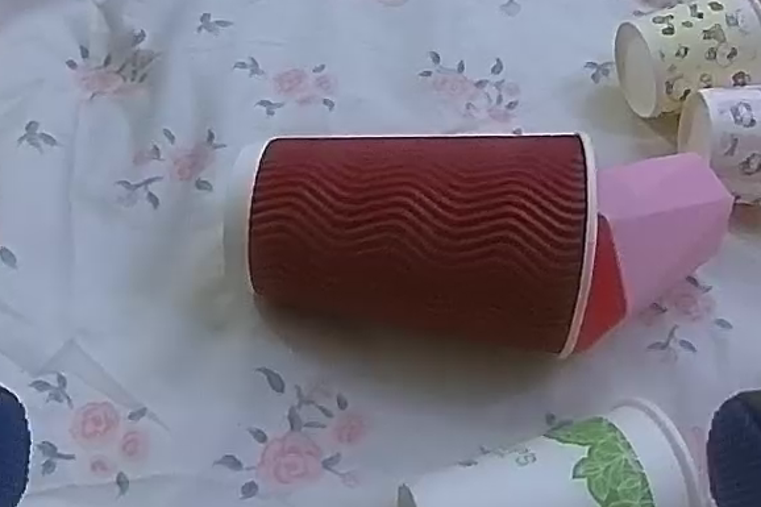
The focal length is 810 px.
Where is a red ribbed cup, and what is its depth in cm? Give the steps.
Location: (437, 236)
Edge pixels: (232, 244), (593, 244)
Size in the image = 593 - 232 = 361 px
Real size ≈ 12.7 cm
Depth = focal length × real size / size in the image = 810 × 12.7 / 361 = 28.5 cm
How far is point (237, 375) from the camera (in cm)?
29.8
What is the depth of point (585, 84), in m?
0.442
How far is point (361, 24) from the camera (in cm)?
44.8
